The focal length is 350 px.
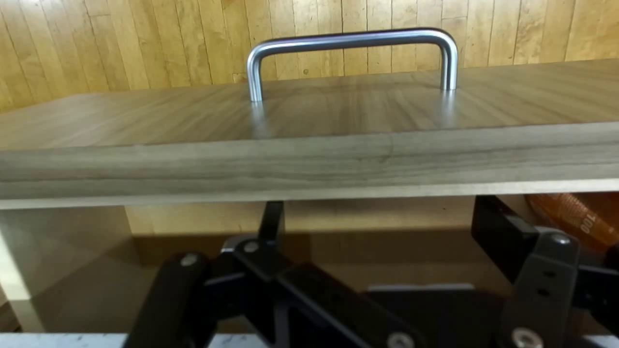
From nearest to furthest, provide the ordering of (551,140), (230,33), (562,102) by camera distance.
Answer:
(551,140) < (562,102) < (230,33)

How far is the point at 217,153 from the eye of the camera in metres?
0.127

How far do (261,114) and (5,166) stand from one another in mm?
101

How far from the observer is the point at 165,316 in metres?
0.083

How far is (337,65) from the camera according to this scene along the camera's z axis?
2.924 feet

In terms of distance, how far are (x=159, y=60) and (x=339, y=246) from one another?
2.811ft

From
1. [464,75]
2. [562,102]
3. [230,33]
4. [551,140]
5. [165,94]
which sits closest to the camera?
[551,140]

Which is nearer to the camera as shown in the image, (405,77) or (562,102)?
(562,102)

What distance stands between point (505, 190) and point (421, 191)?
0.093 ft

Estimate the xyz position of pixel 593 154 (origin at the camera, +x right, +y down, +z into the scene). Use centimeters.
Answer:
(9.1, -0.5, 11.5)

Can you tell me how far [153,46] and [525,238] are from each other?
3.250 feet

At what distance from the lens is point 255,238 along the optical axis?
0.119 meters

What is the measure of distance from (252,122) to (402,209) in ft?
0.463

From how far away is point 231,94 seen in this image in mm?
222

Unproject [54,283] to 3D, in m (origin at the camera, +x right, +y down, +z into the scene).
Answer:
(-0.147, 0.065, 0.201)

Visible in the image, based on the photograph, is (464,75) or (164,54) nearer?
(464,75)

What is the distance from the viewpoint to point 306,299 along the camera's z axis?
8.3 centimetres

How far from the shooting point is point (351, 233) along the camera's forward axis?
10.13 inches

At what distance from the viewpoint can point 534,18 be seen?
818 millimetres

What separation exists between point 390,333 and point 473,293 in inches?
1.37

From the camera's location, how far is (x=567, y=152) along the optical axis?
0.379 feet

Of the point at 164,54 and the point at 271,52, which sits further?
the point at 164,54

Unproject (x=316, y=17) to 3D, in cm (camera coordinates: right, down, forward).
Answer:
(0.8, -37.0, 85.5)
